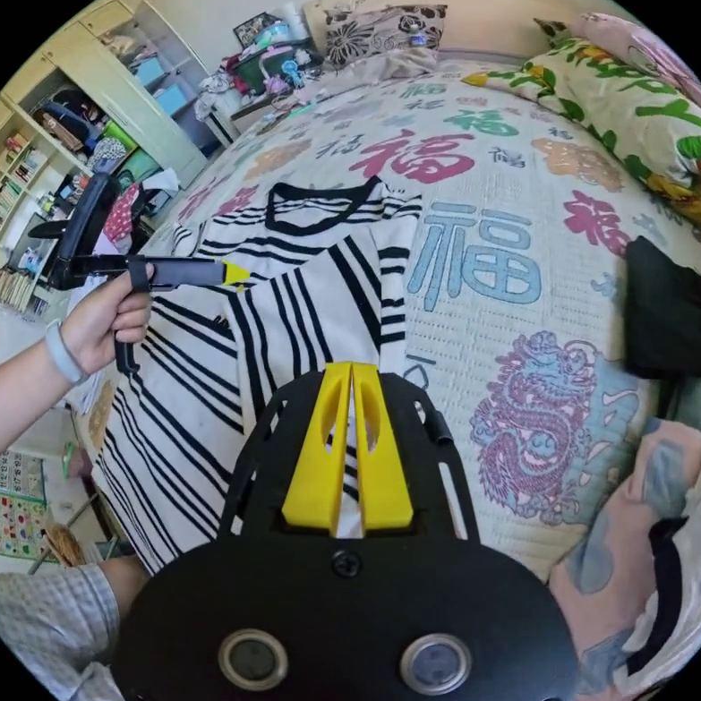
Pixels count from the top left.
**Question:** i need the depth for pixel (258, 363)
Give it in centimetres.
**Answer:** approximately 27.1 centimetres

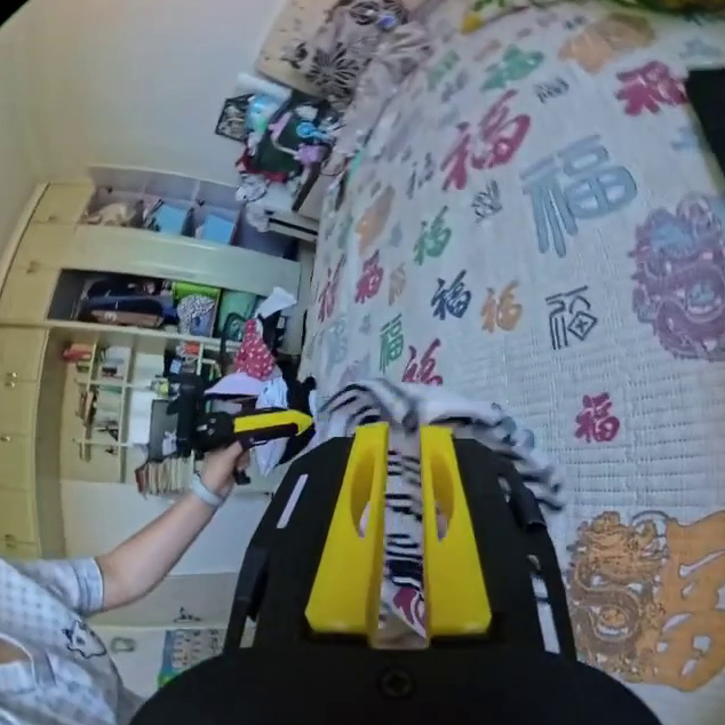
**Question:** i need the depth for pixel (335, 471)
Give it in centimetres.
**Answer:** approximately 9.2 centimetres

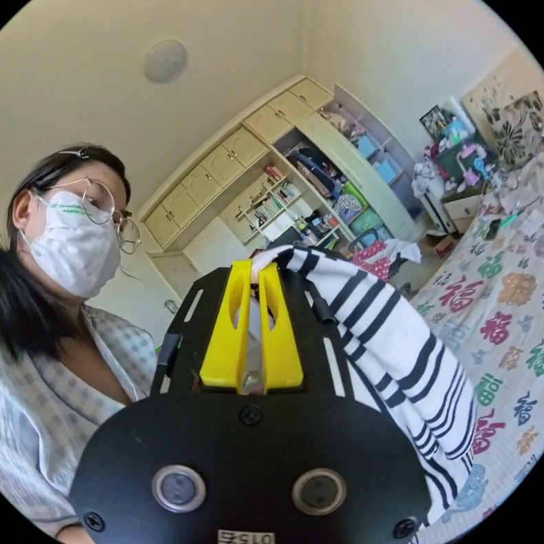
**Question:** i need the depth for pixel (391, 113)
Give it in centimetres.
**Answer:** approximately 162.8 centimetres

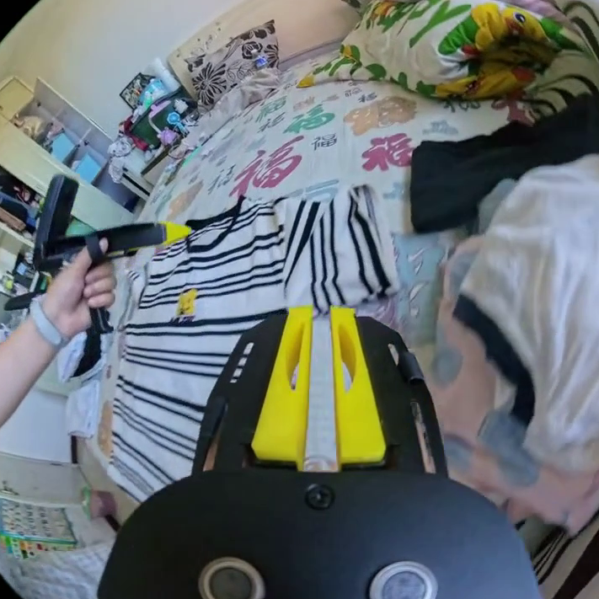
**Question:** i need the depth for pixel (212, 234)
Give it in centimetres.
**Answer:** approximately 51.4 centimetres

